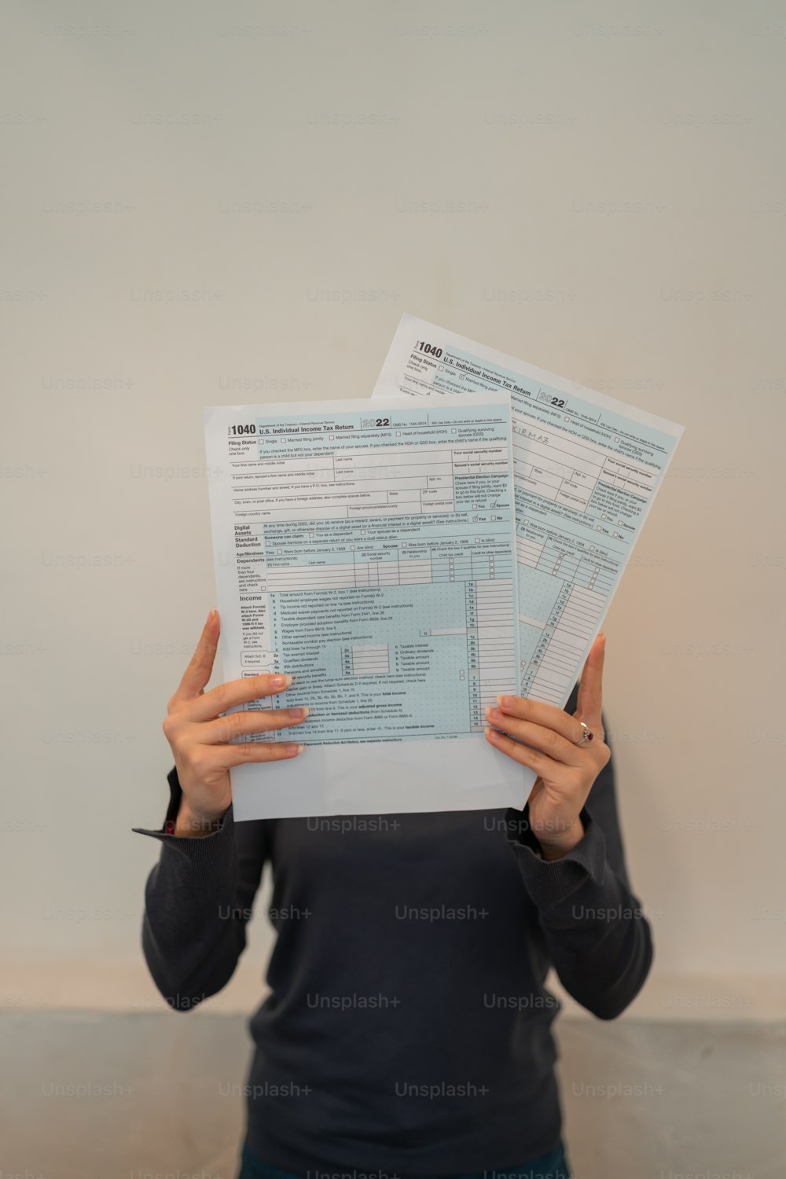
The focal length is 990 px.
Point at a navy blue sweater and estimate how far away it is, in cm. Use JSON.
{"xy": [402, 974], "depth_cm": 75.5}
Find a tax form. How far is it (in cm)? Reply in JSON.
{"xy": [370, 596], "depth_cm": 66.1}
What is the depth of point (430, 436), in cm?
64.9
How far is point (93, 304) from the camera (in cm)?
98.8
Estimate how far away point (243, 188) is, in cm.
96.2
